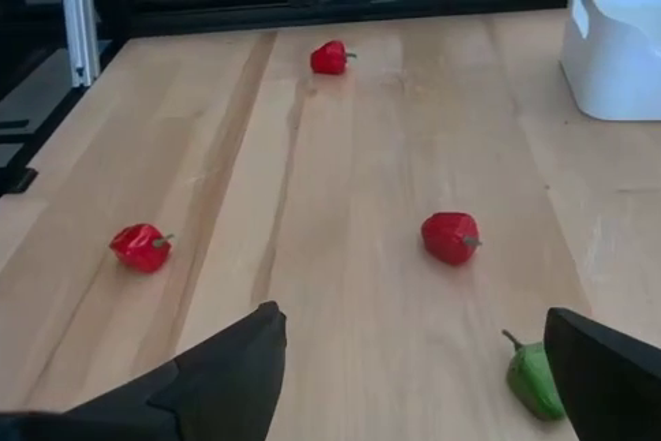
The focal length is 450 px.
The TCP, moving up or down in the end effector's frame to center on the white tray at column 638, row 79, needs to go 5.7 cm up.
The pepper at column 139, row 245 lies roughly 23.1 cm from the fingertips.
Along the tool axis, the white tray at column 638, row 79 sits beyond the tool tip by 25.6 cm.
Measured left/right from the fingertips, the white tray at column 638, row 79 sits 18.0 cm to the right.
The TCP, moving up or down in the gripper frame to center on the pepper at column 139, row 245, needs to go 3.9 cm down.
